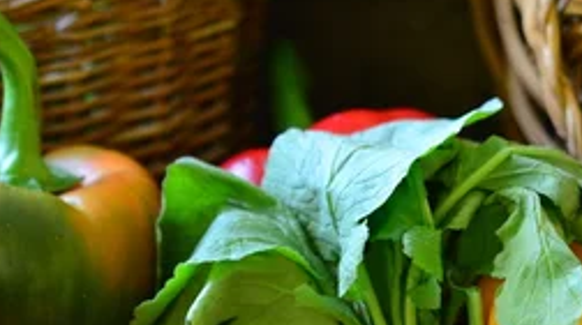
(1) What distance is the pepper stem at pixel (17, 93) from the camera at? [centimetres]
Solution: 57.8 centimetres
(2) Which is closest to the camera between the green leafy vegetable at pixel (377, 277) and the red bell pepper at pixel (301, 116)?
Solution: the green leafy vegetable
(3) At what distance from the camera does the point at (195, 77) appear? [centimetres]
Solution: 66.6 centimetres
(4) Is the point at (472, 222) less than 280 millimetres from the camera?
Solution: nope
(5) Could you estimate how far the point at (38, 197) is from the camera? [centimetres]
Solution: 56.3 centimetres
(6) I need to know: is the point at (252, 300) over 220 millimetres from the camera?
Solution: yep
